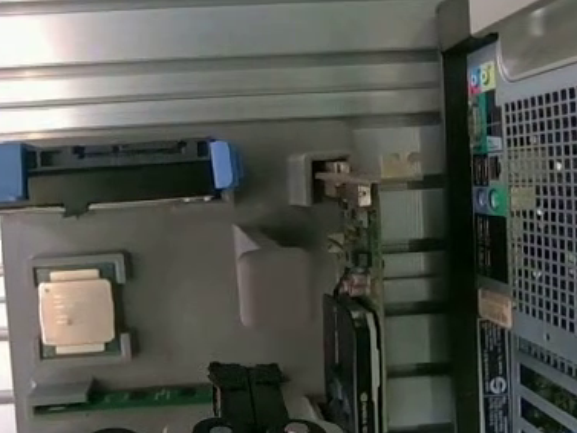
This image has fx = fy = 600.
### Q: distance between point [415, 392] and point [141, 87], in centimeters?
25.9 centimeters

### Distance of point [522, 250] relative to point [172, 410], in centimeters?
21.9 centimeters

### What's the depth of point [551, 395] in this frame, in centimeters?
33.1 centimeters

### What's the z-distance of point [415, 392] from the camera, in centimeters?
39.9 centimeters

